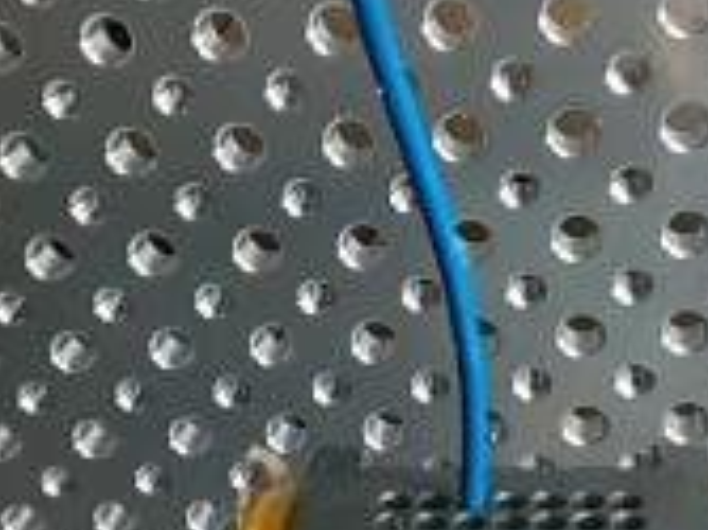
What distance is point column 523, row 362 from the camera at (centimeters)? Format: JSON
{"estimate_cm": 24.5}
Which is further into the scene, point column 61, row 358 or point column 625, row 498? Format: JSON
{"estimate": "point column 61, row 358"}
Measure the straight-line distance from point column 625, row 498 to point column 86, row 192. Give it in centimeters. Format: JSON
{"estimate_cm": 15.4}
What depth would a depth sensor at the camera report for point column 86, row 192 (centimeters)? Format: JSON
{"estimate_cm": 24.7}
